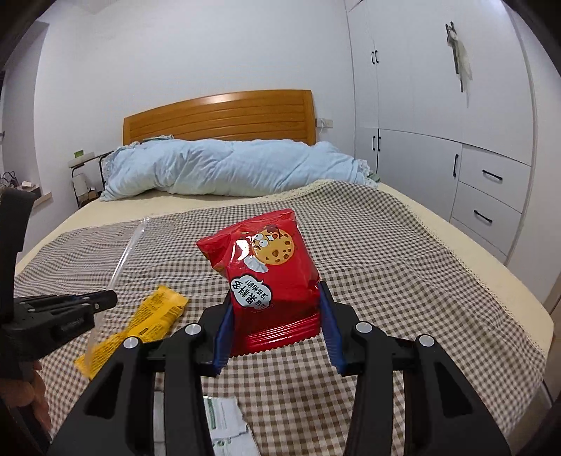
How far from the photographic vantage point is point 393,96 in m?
1.162

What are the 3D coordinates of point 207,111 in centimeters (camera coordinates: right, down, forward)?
(-60.4, -101.7, 154.8)

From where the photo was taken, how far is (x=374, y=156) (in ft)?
5.292

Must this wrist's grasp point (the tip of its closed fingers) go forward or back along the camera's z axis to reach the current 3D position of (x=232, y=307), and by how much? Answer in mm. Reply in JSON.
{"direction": "back", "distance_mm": 33}

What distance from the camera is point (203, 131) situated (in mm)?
1608

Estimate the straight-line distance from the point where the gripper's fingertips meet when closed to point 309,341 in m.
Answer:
0.174

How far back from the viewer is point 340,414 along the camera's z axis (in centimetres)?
16.3

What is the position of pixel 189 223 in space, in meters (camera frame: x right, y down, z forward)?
(-0.261, -0.025, 0.596)

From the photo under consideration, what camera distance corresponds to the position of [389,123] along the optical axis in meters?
1.310

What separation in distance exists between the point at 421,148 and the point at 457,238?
0.889m

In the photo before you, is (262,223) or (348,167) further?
(348,167)

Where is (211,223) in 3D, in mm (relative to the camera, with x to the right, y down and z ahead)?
(-194, -24, 599)

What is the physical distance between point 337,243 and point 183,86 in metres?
1.907

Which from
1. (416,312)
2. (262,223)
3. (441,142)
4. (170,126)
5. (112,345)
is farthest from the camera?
(170,126)

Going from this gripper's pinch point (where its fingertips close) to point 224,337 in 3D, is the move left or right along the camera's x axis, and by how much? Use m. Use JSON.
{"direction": "left", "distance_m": 0.023}

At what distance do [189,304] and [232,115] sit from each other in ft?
5.568

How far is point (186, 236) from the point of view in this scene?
533 millimetres

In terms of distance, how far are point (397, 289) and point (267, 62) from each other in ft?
6.521

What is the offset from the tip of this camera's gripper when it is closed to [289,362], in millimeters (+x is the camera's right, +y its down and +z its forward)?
(12, 125, 104)

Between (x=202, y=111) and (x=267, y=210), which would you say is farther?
(x=202, y=111)

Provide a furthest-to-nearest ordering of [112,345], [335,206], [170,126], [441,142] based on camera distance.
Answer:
[170,126], [441,142], [335,206], [112,345]

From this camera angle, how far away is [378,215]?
1.917 ft

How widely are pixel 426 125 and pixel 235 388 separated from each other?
1.433 metres

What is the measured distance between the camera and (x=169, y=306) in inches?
11.79

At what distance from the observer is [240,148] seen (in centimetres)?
83.0

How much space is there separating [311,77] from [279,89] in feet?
1.069
